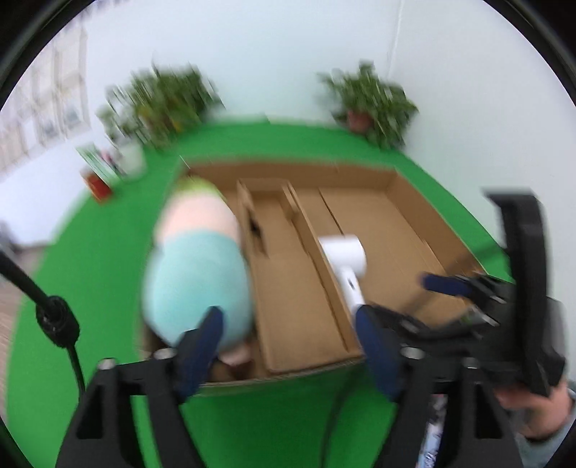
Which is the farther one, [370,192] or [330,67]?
[330,67]

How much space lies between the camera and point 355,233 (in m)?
0.36

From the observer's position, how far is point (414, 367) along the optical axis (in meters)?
0.06

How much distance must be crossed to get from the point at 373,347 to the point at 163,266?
156 mm

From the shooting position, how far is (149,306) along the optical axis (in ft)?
0.46

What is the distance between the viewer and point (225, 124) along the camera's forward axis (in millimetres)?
875

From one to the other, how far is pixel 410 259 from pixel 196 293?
331 mm

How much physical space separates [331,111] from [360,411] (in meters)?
1.14

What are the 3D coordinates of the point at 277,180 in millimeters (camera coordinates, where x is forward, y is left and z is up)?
(413, 17, 128)

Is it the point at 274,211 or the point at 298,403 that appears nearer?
the point at 298,403

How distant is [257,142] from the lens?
2.265ft

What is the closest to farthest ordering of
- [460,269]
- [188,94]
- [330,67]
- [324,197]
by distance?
[460,269]
[324,197]
[188,94]
[330,67]

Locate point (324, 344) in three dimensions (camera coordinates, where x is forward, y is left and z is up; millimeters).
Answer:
(188, -36, -91)

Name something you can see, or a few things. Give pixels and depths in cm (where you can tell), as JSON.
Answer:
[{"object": "green cloth", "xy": [90, 288]}, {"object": "white mug", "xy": [131, 160], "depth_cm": 42.4}, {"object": "hair dryer", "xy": [346, 259], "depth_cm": 26.0}]

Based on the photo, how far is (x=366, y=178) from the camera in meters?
0.45

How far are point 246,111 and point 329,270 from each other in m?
0.93

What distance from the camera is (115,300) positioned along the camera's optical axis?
23.3cm

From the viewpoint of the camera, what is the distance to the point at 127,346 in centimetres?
19.3
